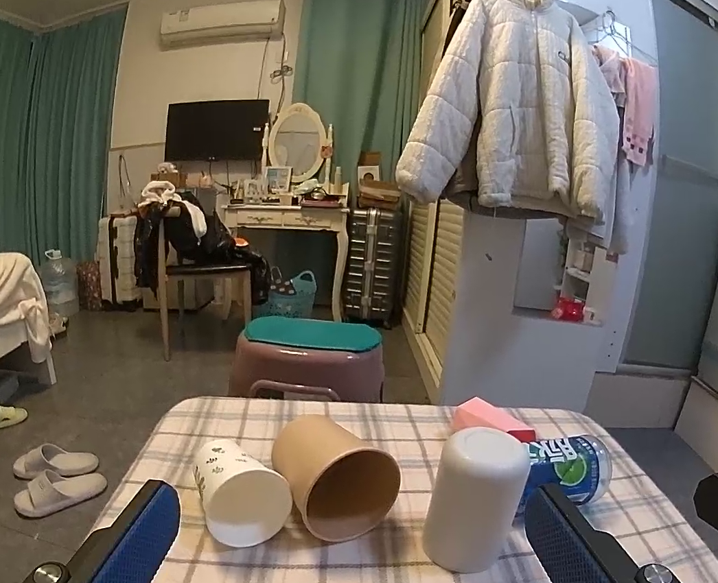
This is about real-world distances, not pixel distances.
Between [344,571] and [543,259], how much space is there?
1433 mm

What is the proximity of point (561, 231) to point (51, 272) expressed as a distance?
2.937 m

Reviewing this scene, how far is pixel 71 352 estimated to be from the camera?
187.8cm

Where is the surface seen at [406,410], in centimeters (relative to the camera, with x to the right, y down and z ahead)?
(6.2, 15.5, 53.5)

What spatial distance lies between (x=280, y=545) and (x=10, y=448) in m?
1.378

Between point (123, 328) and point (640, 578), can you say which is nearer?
point (640, 578)

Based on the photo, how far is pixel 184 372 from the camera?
5.857ft

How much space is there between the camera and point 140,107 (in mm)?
2721

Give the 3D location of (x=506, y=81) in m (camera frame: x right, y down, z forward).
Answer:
(0.407, -0.608, 1.040)

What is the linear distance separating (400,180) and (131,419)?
1.231 meters

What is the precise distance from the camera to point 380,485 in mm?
334

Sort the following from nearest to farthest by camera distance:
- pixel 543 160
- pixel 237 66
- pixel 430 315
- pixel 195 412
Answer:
pixel 195 412
pixel 543 160
pixel 430 315
pixel 237 66

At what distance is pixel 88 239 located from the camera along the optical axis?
294.5cm

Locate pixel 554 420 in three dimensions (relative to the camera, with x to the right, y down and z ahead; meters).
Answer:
(0.276, 0.172, 0.526)

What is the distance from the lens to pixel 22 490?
80.2 cm

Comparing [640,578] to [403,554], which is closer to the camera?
[640,578]

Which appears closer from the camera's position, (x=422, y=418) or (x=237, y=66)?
(x=422, y=418)

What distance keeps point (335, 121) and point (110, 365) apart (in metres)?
2.057

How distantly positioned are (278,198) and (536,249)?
155.4 cm

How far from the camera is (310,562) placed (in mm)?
275

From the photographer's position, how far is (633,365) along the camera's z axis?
1472 millimetres

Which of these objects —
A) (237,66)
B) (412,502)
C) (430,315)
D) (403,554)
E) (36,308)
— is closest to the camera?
(403,554)

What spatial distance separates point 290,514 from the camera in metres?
0.328
